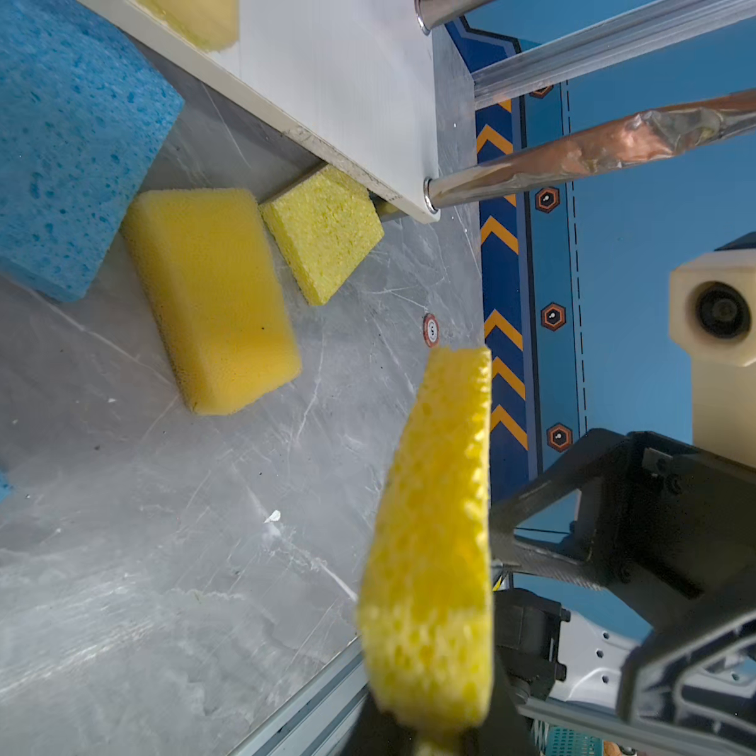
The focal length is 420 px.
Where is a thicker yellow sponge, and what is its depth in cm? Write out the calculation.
Pixel: (425, 610)
Opposite edges: (371, 545), (487, 544)
Size in the image = sqrt((487 - 371)^2 + (545 - 544)^2) = 116 px
Actual size: about 1.7 cm
Distance from the camera = focal length * actual size / size in the image = 420 * 1.7 / 116 = 6.2 cm
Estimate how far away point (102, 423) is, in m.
0.20
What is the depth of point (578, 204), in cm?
72.7
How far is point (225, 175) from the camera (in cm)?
27.1
